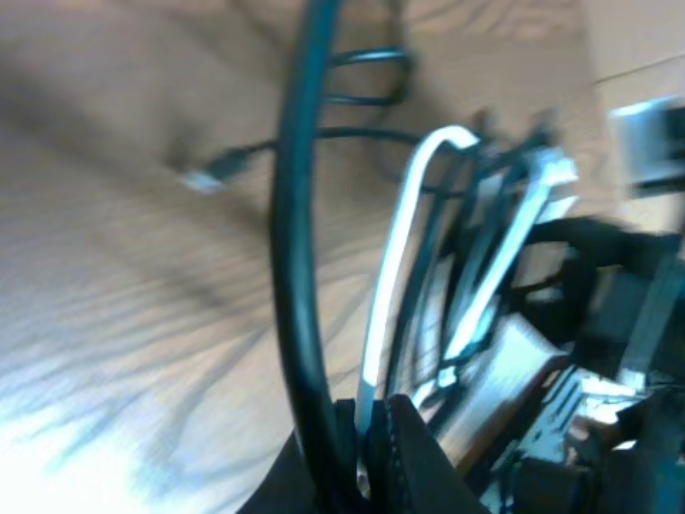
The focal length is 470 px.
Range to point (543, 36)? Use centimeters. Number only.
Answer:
59.7
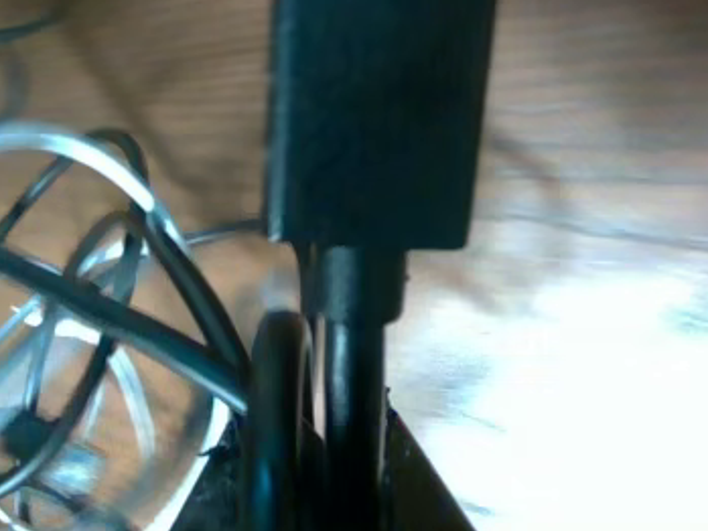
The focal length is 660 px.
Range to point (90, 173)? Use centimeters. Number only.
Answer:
25.2
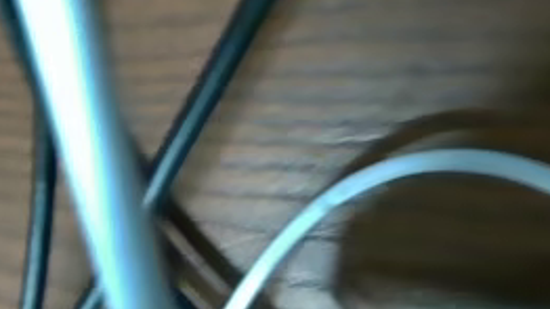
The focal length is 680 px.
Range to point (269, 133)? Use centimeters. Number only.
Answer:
11.7
